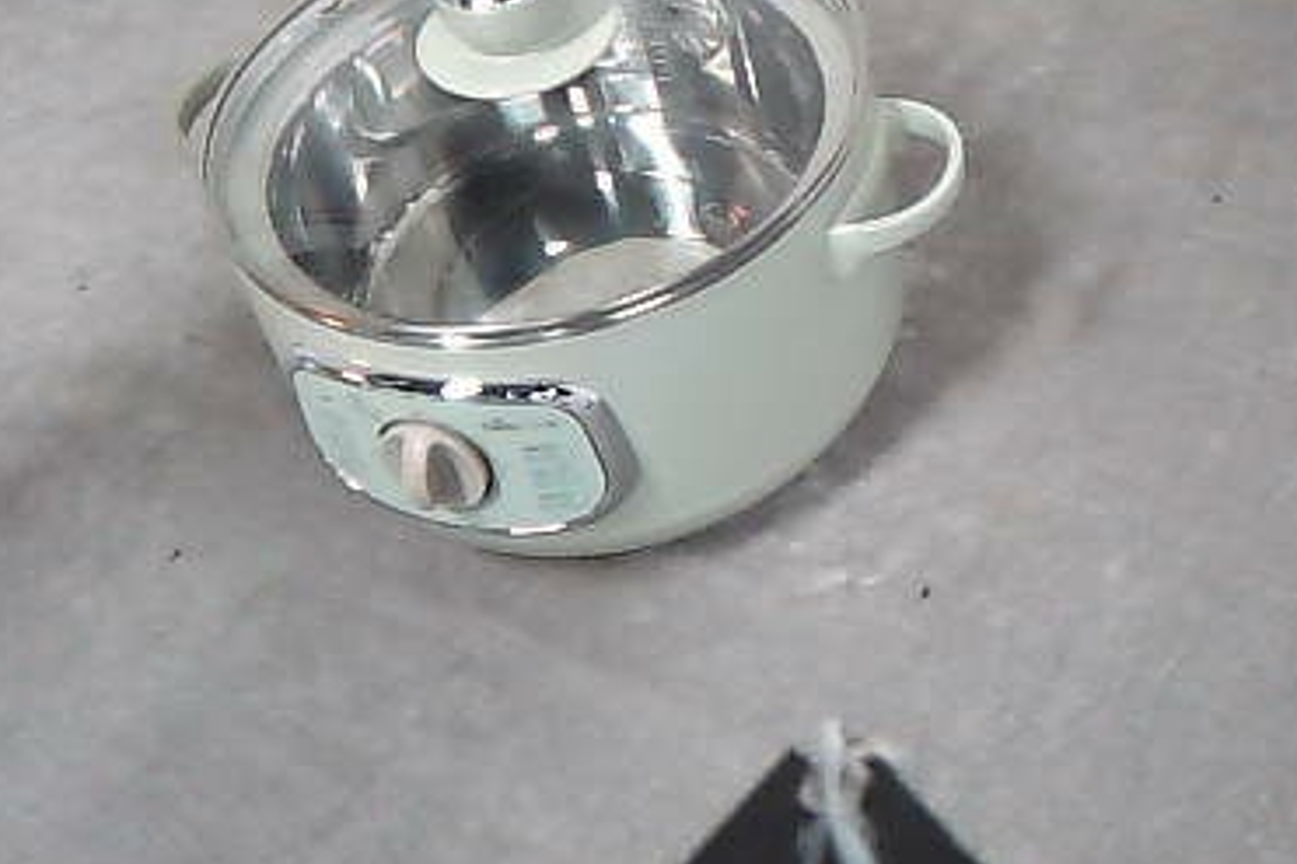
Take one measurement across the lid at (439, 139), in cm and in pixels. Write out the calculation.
Real size ≈ 23.2 cm
Edges: (209, 179), (860, 66)
Apparent size = sqrt((860 - 209)^2 + (179 - 66)^2) = 661 px
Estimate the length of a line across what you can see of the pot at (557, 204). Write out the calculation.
Real size ≈ 21.9 cm
Edges: (282, 363), (867, 87)
Apparent size = sqrt((867 - 282)^2 + (363 - 87)^2) = 647 px
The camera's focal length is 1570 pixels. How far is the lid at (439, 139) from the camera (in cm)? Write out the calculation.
Depth = focal length * real size / apparent size = 1570 * 23.2 / 661 = 55.1 cm
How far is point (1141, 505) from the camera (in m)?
0.588
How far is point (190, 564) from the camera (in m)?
0.616
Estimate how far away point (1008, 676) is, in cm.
54.9
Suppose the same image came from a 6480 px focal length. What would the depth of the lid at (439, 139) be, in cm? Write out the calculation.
Depth = focal length * real size / apparent size = 6480 * 23.2 / 661 = 227.4 cm
